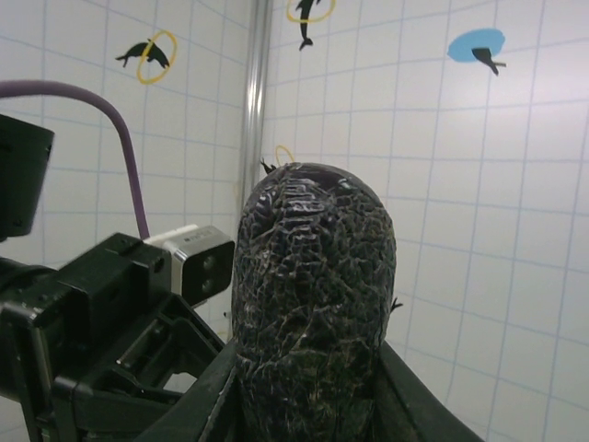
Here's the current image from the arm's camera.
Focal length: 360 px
Is the separation between the point at (x=291, y=225) and the camera under 40 millimeters? (yes/no)
no
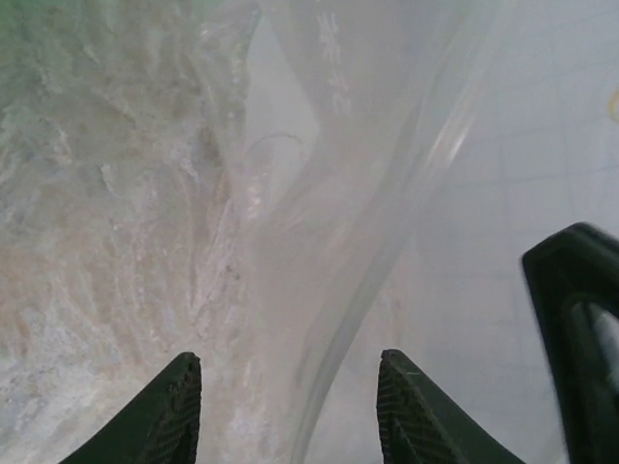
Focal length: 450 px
Is the separation between the point at (x=468, y=337) and the camera under 900 millimeters? (yes/no)
yes
